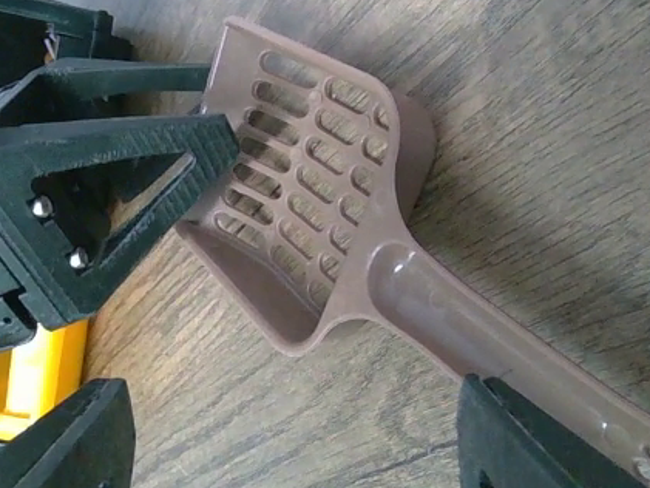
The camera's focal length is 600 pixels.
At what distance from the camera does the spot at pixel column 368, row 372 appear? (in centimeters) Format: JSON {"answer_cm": 19.2}
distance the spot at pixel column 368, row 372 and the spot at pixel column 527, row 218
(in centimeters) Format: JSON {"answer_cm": 7.1}
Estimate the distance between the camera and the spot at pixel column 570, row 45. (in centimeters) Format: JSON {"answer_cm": 14.3}
